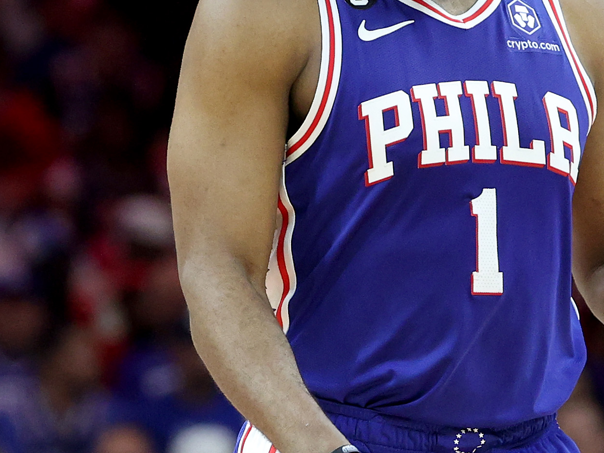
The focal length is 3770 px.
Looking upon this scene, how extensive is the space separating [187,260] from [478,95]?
53 cm

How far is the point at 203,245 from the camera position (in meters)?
5.61

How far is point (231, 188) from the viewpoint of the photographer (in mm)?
5626

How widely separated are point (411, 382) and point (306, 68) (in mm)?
520

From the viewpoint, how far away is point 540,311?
584 centimetres

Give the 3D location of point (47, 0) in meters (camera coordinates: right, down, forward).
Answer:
(-1.34, -1.19, 19.87)

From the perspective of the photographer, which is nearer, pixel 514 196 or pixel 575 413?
pixel 514 196

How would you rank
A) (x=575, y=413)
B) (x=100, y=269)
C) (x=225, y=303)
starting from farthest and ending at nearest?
1. (x=100, y=269)
2. (x=575, y=413)
3. (x=225, y=303)

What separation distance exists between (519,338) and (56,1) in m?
14.3

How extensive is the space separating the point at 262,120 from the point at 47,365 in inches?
386

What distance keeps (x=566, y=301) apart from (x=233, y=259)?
68cm

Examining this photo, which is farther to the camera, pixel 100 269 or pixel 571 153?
pixel 100 269

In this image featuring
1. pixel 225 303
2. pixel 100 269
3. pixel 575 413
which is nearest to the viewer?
pixel 225 303

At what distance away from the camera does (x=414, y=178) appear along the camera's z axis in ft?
18.6

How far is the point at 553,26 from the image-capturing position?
6.21 metres

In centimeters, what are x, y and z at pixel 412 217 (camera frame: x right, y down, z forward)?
(17, -1, 570)

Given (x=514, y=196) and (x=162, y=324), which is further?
(x=162, y=324)

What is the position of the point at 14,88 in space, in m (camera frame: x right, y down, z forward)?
(-1.46, -0.70, 19.11)

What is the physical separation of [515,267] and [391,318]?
0.74 feet

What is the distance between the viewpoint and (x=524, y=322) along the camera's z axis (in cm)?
578

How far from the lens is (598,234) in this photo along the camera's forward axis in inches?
259

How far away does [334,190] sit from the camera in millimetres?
5731

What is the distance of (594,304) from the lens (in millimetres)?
6557
